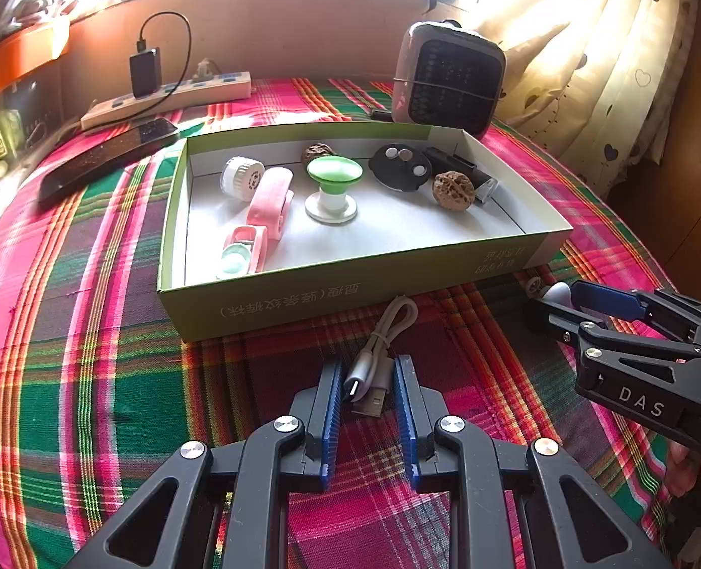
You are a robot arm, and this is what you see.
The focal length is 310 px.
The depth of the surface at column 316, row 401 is 90 mm.
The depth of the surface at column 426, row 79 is 254 mm.
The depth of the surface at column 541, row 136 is 590 mm.
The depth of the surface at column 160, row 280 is 98 mm.
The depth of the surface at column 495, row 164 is 226 mm.
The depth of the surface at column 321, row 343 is 137 mm.
